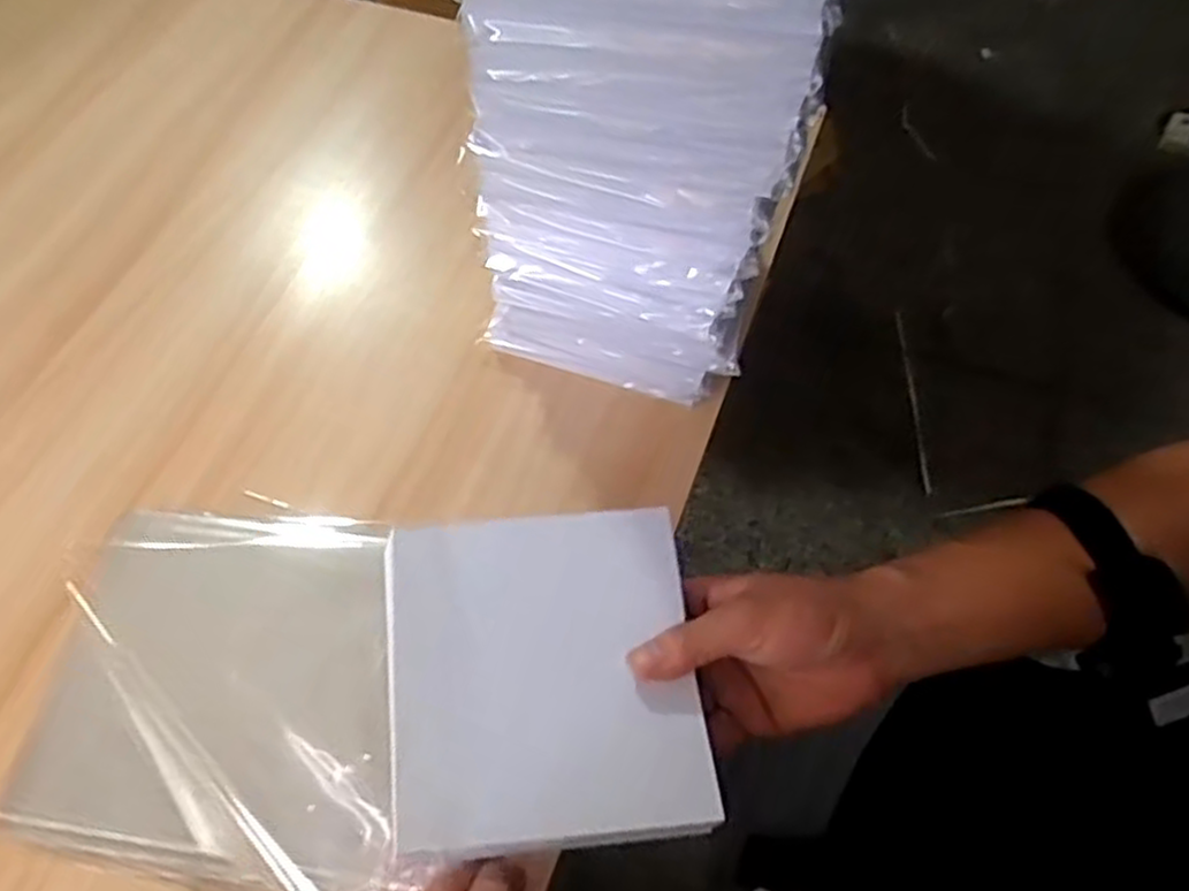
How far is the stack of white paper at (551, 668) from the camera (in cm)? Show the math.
Edges: (553, 515), (555, 852)
Actual span ≈ 16.7 cm
Span in the image = √((555 - 553)² + (852 - 515)²) = 337 px
Focal length ≈ 840 px
Distance = focal length × actual span / span in the image = 840 × 16.7 / 337 = 41.6 cm
